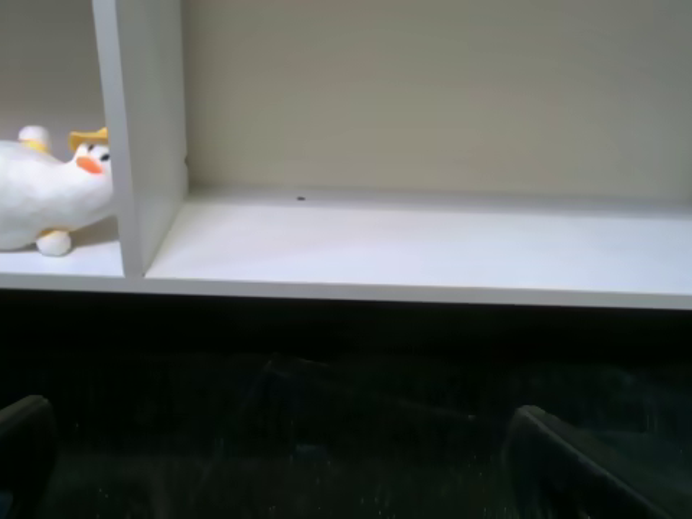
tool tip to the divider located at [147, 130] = 10.6 inches
